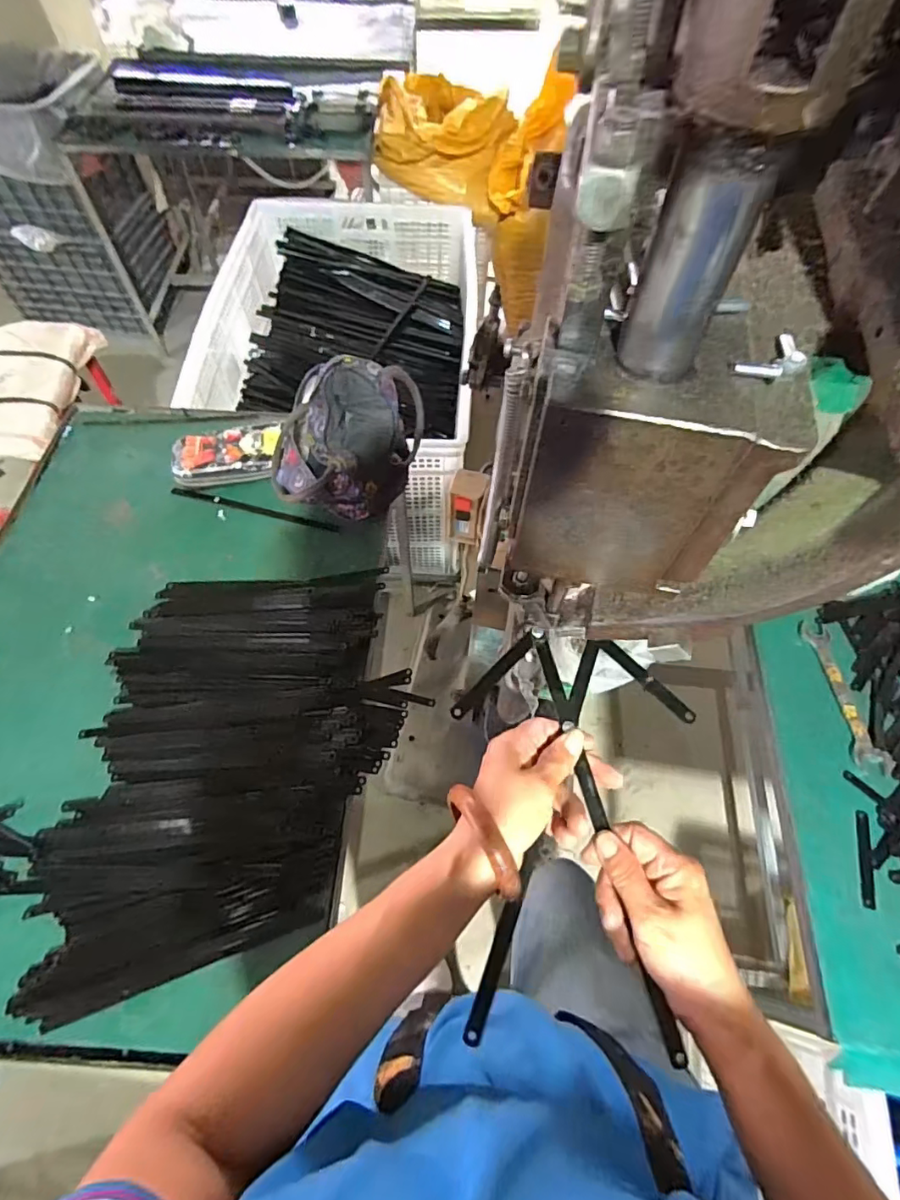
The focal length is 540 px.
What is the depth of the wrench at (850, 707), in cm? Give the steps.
Edge pixels: (804, 619), (882, 776)
True size parallel to the image plane ≈ 22.6 cm
Size in pixels = √((882 − 804)² + (776 − 619)²) = 175 px
Distance = focal length × true size / size in pixels = 540 × 22.6 / 175 = 69.7 cm
